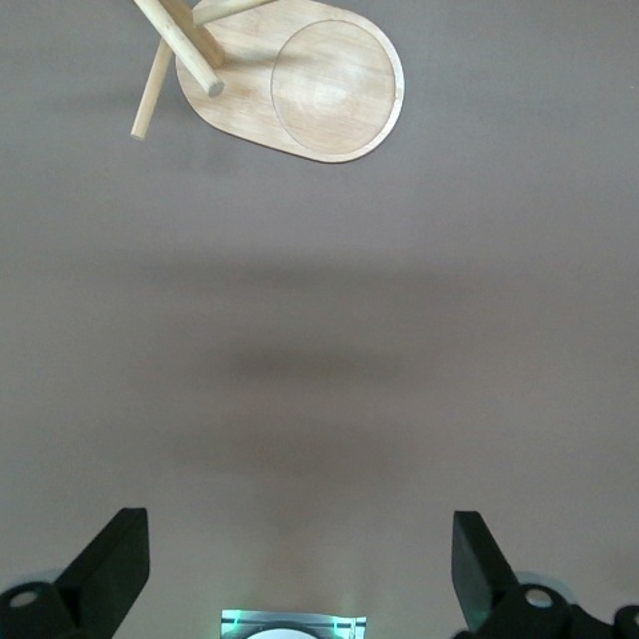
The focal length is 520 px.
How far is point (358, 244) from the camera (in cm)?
54.4
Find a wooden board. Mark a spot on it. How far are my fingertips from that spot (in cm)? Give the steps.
Where the fingertips would meet: at (303, 520), depth ≈ 16.4 cm
Wooden board: at (312, 72), depth ≈ 48.7 cm
Forward = object depth − fingertip depth = 48.7 − 16.4 = 32.3 cm
Right of the fingertips ≈ -1.2 cm
Down from the fingertips ≈ -30.2 cm
Distance = √(forward² + right² + down²) = √(32.3² + (-1.2)² + (-30.2)²) = 44.2 cm
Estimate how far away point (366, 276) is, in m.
0.555
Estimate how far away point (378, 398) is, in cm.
59.8
